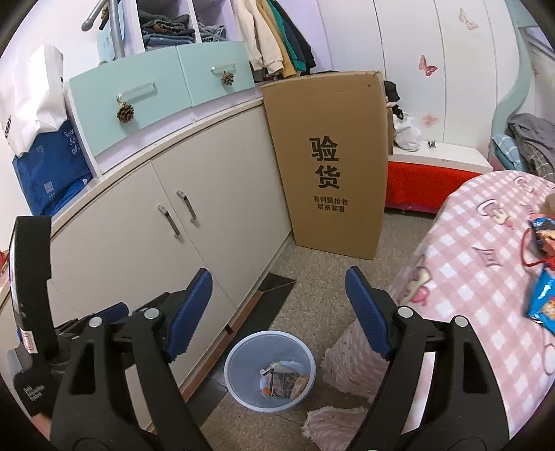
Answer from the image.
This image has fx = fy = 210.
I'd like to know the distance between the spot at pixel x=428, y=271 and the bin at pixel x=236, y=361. roughly 59.1 cm
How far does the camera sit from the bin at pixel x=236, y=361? roughly 50.6 cm
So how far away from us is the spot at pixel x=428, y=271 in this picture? roughly 12.6 cm
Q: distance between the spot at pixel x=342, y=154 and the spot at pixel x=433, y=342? roughly 75.4 cm
